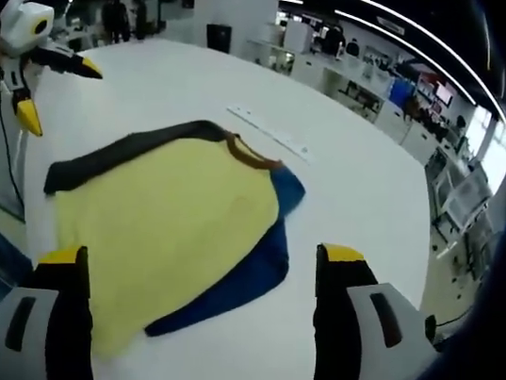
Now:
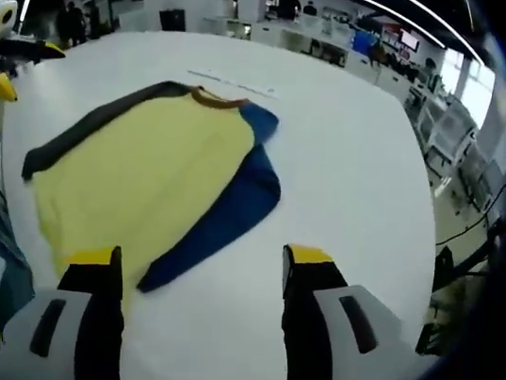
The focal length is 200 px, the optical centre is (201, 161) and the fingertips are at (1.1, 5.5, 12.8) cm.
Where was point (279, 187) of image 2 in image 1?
[287, 267]
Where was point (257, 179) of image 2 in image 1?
[270, 258]
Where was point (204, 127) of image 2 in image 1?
[233, 186]
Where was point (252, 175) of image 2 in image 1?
[266, 253]
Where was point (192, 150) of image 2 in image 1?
[218, 212]
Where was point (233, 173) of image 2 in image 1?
[251, 247]
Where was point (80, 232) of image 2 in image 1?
[98, 269]
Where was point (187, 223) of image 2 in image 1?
[199, 288]
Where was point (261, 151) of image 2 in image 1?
[281, 226]
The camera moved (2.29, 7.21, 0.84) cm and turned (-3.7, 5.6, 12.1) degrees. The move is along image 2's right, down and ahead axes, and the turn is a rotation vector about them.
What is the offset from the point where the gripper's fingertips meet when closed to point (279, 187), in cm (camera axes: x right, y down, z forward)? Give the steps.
Same point in image 1: (287, 267)
Lens distortion: too large to triangulate
Depth ≈ 24.0 cm
Right of the camera ≈ 9.9 cm
Down from the camera ≈ 3.3 cm
From the fingertips = (right, down, depth) - fingertips = (9.9, 3.3, 24.0) - (1.1, 5.5, 12.8) = (8.8, -2.2, 11.2) cm
Between the fingers? no
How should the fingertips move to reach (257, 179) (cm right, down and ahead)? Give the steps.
Same point in image 1: (270, 258)
Lens distortion: too large to triangulate
Depth ≈ 25.2 cm
Right of the camera ≈ 7.3 cm
Down from the camera ≈ 2.4 cm
From the fingertips = (right, down, depth) - fingertips = (7.3, 2.4, 25.2) - (1.1, 5.5, 12.8) = (6.2, -3.1, 12.4) cm
Between the fingers? no
